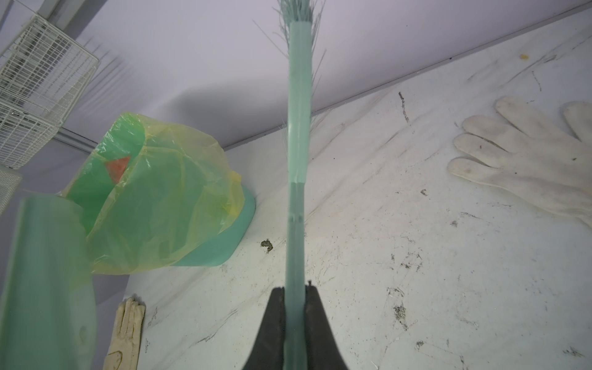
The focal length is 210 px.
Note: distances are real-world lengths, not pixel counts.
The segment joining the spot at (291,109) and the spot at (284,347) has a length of 8.7 cm.
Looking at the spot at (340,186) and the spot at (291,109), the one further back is the spot at (340,186).
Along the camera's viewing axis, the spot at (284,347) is 7.4 cm out.
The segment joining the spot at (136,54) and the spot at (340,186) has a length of 46.8 cm.
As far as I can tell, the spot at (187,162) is 30.8 cm from the camera.
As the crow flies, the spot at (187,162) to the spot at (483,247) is 42.0 cm.
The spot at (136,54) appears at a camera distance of 40.8 cm.
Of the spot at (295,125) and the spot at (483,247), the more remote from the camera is the spot at (483,247).
